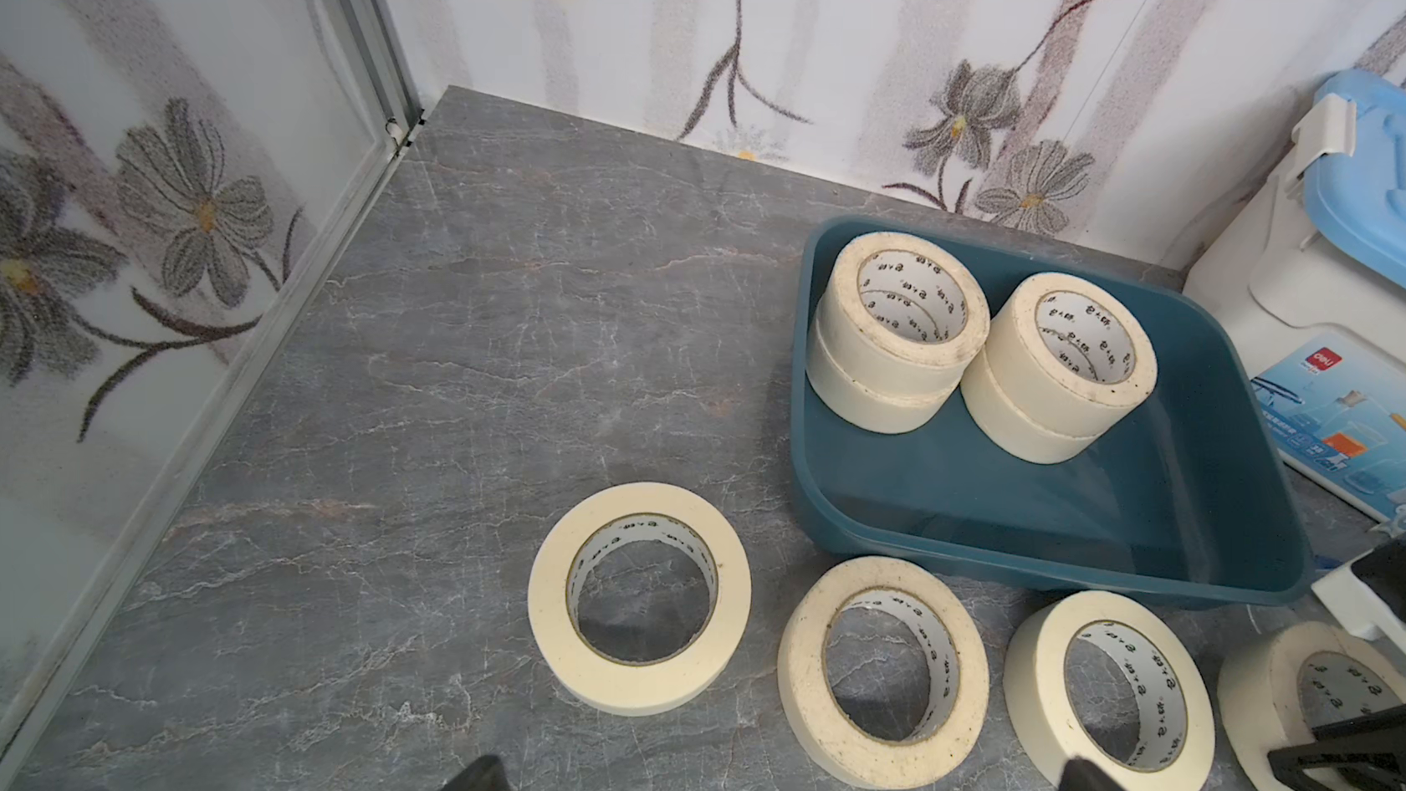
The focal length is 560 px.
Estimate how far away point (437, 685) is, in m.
0.292
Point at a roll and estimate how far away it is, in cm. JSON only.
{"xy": [626, 513], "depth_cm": 31.7}
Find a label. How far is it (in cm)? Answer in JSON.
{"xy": [1384, 437], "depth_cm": 43.6}
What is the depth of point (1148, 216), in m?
0.572
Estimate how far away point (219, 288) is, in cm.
37.1
